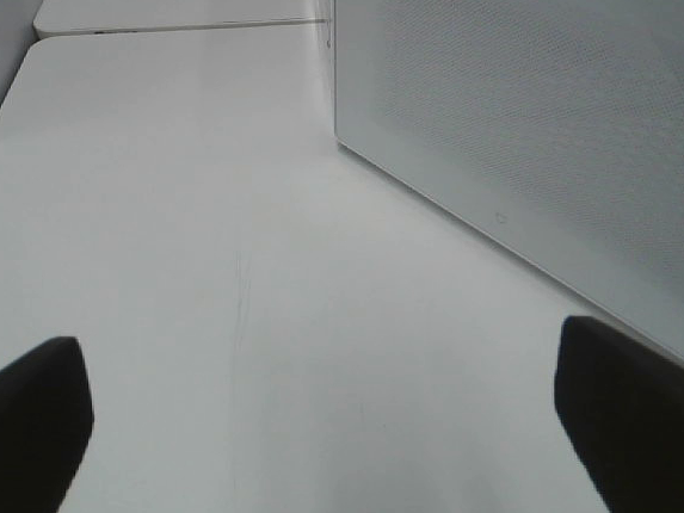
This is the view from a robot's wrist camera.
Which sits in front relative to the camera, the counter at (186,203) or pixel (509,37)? Pixel (509,37).
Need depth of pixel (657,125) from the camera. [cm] 29.4 centimetres.
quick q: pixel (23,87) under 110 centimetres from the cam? Yes.
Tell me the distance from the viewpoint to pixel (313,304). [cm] 44.7 centimetres.
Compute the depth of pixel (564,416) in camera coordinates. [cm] 12.3 centimetres.
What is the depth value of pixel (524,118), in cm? 35.7 centimetres.
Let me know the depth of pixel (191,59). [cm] 65.4 centimetres.
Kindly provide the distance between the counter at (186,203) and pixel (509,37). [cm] 30.5 centimetres.
